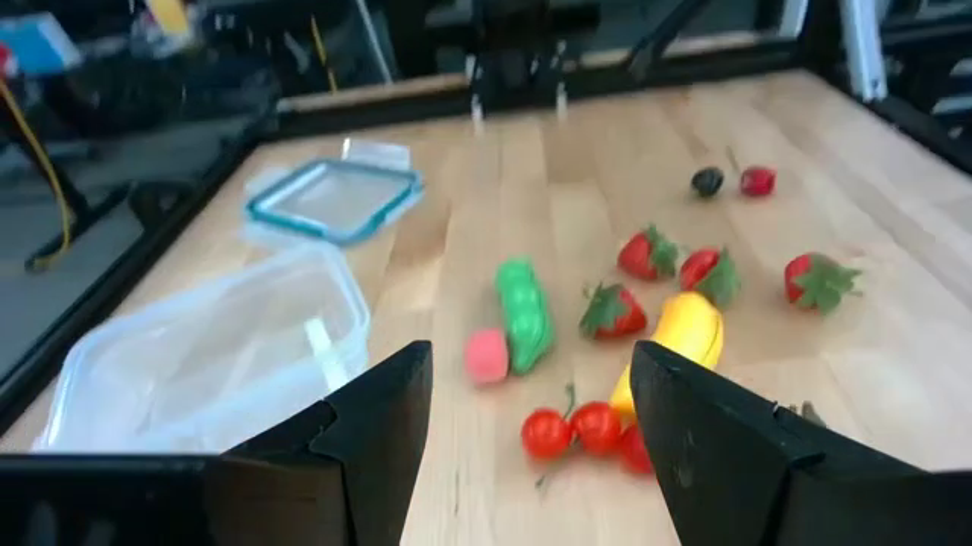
Input: left or right to line up w/ the strawberry at <649, 252>?
Output: right
Input: How far ahead along the tool axis is the yellow banana from the TCP? Measure in millimeters.
Output: 145
Input: Looking at this frame, should the TCP go left to align with the yellow banana?
Output: no
Input: Robot, is the green pea pod under 300 millimetres from your finger tips?
Output: yes
Input: how much further forward from the jaw tips to the strawberry at <649, 252>
Measure in millimeters.
Output: 224
